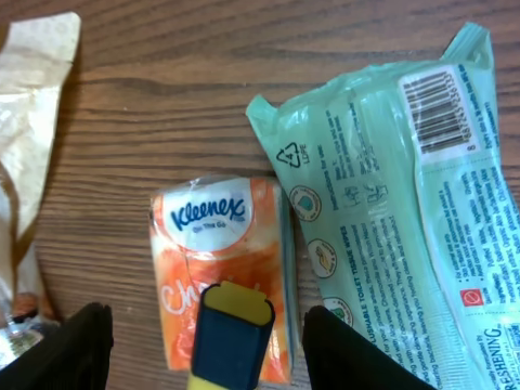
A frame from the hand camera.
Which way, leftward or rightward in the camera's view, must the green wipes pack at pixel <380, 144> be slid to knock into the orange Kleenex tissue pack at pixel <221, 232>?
leftward

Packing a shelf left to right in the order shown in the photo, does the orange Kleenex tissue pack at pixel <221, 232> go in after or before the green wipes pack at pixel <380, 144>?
before

